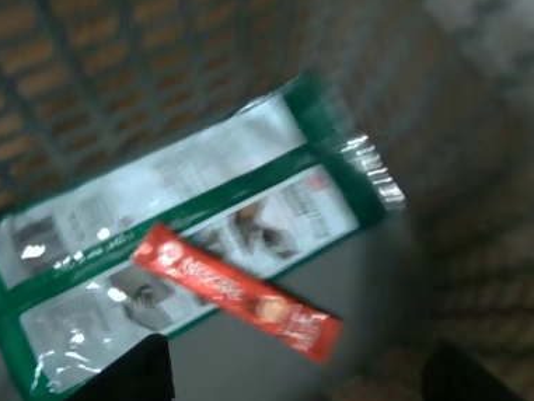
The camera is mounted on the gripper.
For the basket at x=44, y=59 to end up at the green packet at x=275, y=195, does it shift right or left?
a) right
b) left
a) right
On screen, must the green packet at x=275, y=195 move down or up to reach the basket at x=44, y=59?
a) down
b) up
b) up
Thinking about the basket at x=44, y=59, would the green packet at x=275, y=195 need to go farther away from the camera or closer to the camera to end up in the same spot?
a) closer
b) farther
a) closer
